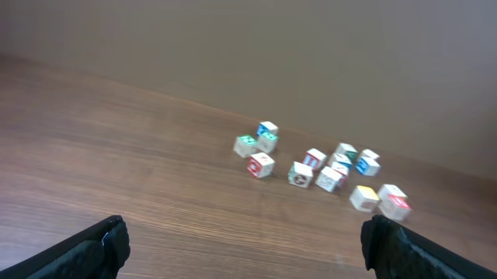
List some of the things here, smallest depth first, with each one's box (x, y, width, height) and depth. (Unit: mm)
white letter block: [247, 153, 28, 25]; 409 mm
white letter block: [349, 185, 31, 27]; 415 mm
white letter block: [379, 195, 32, 26]; 422 mm
white letter block: [288, 162, 25, 26]; 423 mm
white letter block: [315, 167, 28, 25]; 439 mm
white letter block: [233, 135, 24, 23]; 452 mm
white letter block: [378, 184, 30, 17]; 463 mm
white letter block: [303, 148, 23, 22]; 487 mm
white letter block: [257, 132, 21, 21]; 493 mm
white letter block: [328, 153, 24, 15]; 509 mm
white letter block: [356, 157, 25, 19]; 533 mm
white letter block: [256, 121, 22, 15]; 539 mm
white letter block: [335, 143, 22, 19]; 558 mm
white letter block: [358, 149, 22, 11]; 574 mm

